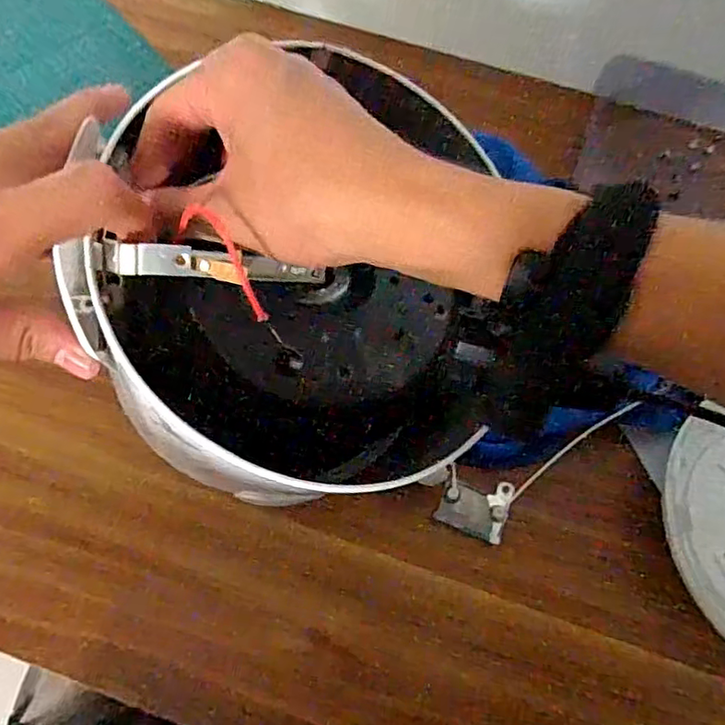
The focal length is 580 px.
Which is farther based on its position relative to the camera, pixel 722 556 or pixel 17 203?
pixel 722 556

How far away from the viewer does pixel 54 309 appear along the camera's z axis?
0.221 metres

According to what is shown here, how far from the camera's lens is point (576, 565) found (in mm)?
404

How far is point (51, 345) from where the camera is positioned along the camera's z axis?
224mm

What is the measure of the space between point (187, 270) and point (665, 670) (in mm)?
383

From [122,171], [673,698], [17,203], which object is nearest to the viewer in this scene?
[17,203]

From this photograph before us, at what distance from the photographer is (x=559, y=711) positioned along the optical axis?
37.1 centimetres

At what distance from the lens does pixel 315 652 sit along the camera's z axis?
376 mm

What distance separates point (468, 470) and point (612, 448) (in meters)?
0.102

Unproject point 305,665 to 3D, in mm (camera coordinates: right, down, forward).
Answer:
(-36, 193, 373)

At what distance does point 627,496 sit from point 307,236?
0.314 meters

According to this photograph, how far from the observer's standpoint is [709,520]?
0.412m

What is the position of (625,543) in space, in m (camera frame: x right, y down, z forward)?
(0.179, 0.123, 0.399)

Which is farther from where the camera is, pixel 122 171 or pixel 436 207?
pixel 122 171

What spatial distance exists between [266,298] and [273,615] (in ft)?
0.731

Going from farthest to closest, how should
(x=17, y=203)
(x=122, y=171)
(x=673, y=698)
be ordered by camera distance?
(x=673, y=698) > (x=122, y=171) > (x=17, y=203)

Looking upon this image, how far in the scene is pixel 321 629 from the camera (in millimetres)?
380

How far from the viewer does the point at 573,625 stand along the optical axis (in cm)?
38.9

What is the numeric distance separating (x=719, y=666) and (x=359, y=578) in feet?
0.760

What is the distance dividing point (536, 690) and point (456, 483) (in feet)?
0.452

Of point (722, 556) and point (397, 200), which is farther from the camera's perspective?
point (722, 556)

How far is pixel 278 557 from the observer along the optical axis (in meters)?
0.397

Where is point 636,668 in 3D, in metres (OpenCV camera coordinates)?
(0.176, 0.197, 0.379)
